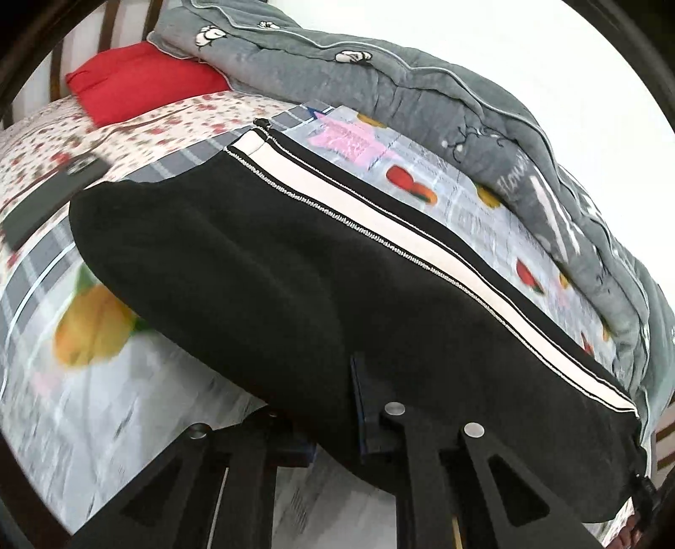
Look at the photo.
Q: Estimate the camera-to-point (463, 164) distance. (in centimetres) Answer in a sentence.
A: Measured from the camera, point (463, 164) is 37.8 cm away.
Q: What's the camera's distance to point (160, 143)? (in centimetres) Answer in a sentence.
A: From the lens, point (160, 143) is about 21.3 cm away.
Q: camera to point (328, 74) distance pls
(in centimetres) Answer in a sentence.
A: In this image, the depth of point (328, 74) is roughly 34.3 cm.
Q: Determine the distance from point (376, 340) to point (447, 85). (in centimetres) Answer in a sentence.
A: distance from point (376, 340) to point (447, 85) is roughly 48.3 cm
